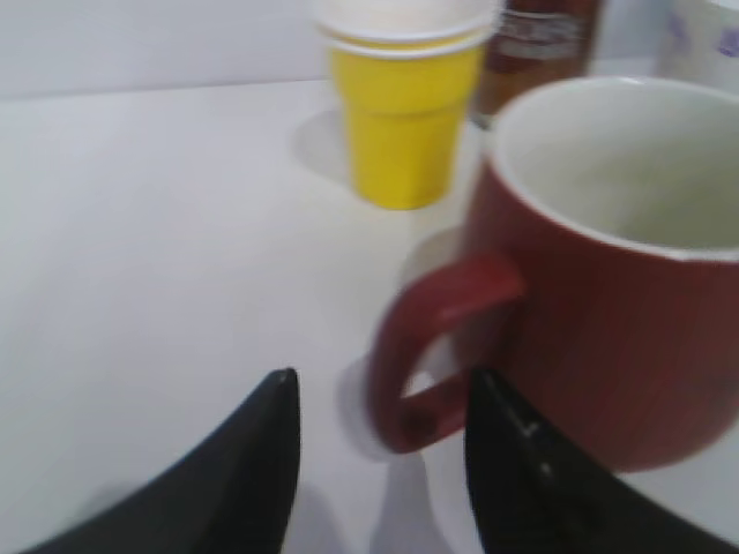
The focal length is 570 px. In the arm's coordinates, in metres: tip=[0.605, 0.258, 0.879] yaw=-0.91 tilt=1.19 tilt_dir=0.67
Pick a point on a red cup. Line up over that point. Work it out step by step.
Red cup: at (652, 331)
Spot straight below the gripper: (382, 515)
Offset right in the image ≈ 0.057 m
Offset up in the image ≈ 0.011 m
Image right, in the arm's axes = (cos(yaw), sin(yaw)) = (cos(-0.91), sin(-0.91)) = (0.614, -0.790)
Image up, in the arm's axes = (-sin(yaw), cos(yaw)) = (0.790, 0.614)
Move = offset right × image right + offset up × image up = 0.057 × (0.614, -0.790) + 0.011 × (0.790, 0.614) = (0.044, -0.038) m
Goal = tip + move = (0.605, 0.258) + (0.044, -0.038) = (0.649, 0.220) m
Distance to move = √(0.044² + (-0.038)²) = 0.058 m
Lined up to begin with (within 0.02 m)? 0.058 ≥ 0.02, so no
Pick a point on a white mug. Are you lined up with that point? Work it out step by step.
White mug: at (701, 40)
Spot straight below the gripper: (382, 515)
Offset right in the image ≈ 0.108 m
Offset up in the image ≈ 0.125 m
Image right, in the arm's axes = (cos(yaw), sin(yaw)) = (cos(-0.91), sin(-0.91)) = (0.614, -0.790)
Image up, in the arm's axes = (-sin(yaw), cos(yaw)) = (0.790, 0.614)
Move = offset right × image right + offset up × image up = 0.108 × (0.614, -0.790) + 0.125 × (0.790, 0.614) = (0.165, -0.009) m
Goal = tip + move = (0.605, 0.258) + (0.165, -0.009) = (0.770, 0.249) m
Distance to move = √(0.165² + (-0.009)²) = 0.165 m
Lined up (within 0.02 m)? 0.165 ≥ 0.02, so no
